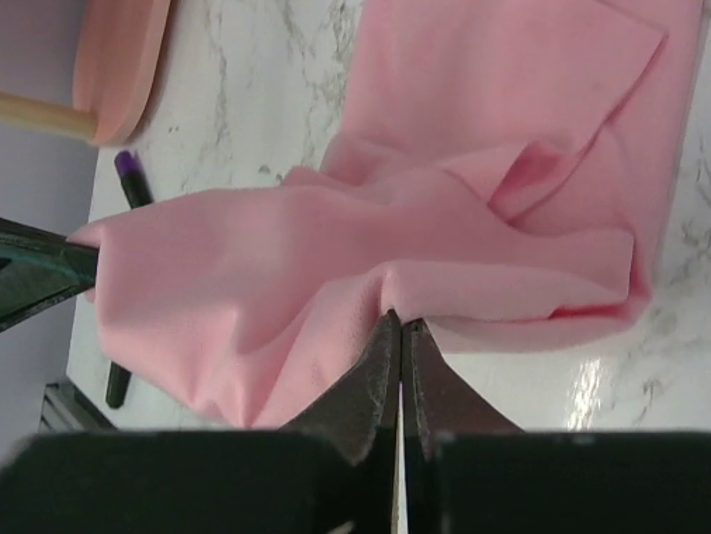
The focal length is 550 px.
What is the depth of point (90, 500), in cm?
3.2
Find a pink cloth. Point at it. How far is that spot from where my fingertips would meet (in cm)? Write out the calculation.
Where the fingertips would meet: pixel (403, 331), depth ≈ 14.9 cm
Pink cloth: pixel (486, 200), depth ≈ 28.5 cm
Ahead = object depth − fingertip depth = 28.5 − 14.9 = 13.6 cm
Right of the fingertips ≈ 4.1 cm
Down from the fingertips ≈ -4.9 cm
Distance = √(ahead² + right² + down²) = √(13.6² + 4.1² + (-4.9)²) = 15.0 cm
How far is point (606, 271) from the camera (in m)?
0.245
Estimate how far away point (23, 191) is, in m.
0.657
